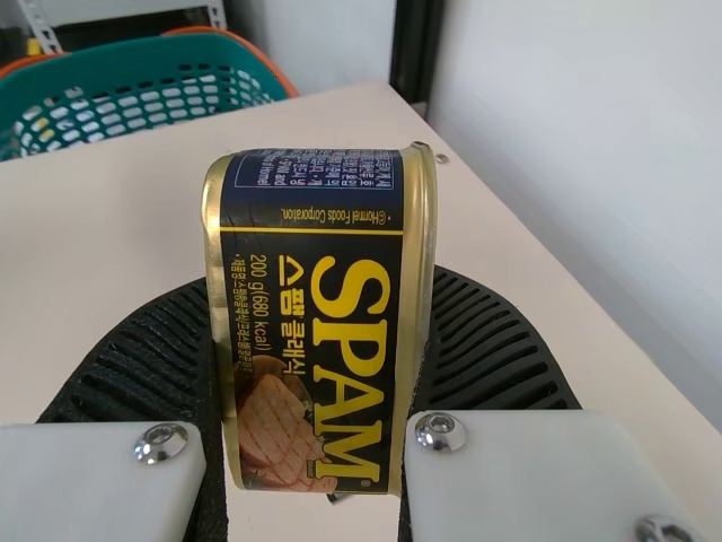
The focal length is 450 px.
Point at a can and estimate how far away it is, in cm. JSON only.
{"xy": [322, 234], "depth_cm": 8.5}
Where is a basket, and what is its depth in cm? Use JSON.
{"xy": [116, 89], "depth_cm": 62.8}
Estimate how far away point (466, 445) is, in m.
0.060
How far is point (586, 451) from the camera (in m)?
0.060
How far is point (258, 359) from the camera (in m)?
0.093
